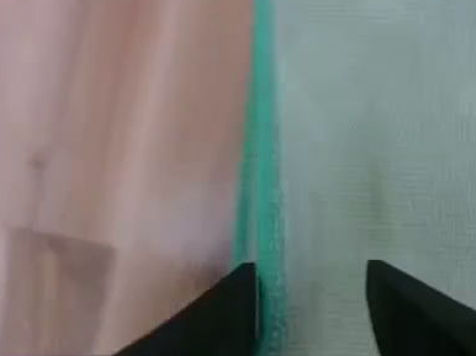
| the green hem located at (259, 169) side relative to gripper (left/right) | left |
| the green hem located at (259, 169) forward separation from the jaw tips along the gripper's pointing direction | 1.5 in |
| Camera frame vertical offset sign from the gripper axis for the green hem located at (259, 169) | up |
